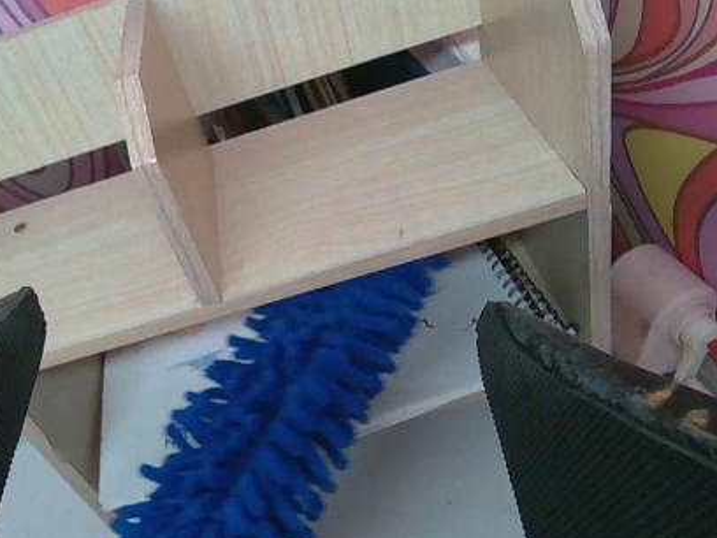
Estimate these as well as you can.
- In order to align with the spiral sketchbook at pixel (150,377), should the arm translate left or right? Tell me briefly.
- Hmm, left.
- the depth at the spiral sketchbook at pixel (150,377)? Answer in a sentence.
- It's about 47.4cm away.
